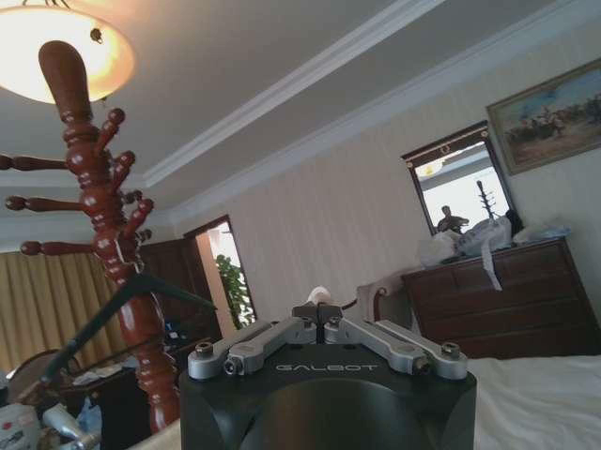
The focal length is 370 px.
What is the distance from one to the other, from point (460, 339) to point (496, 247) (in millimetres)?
758

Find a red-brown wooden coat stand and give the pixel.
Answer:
[100, 202]

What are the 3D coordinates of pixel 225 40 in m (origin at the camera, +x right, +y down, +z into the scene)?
(-0.425, -1.135, 2.218)

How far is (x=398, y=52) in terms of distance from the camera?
2.754 meters

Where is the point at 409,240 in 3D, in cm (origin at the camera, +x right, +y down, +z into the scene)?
(108.2, 12.3, 349.5)

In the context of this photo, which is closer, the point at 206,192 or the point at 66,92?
the point at 66,92

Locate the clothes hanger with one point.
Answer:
(113, 305)

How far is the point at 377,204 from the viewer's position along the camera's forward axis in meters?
3.648

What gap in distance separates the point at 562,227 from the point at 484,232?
48.7cm

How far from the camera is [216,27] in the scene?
2084mm

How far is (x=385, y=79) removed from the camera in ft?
10.345

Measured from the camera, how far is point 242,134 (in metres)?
3.426

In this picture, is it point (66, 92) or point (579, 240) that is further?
point (579, 240)

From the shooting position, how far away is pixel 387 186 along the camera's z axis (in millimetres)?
3584

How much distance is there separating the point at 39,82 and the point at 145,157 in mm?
2108

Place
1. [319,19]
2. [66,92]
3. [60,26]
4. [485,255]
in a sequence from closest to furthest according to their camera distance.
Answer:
[66,92], [60,26], [319,19], [485,255]

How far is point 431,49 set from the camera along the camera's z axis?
2862mm

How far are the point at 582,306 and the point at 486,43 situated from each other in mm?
2127

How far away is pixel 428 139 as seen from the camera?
3335 mm
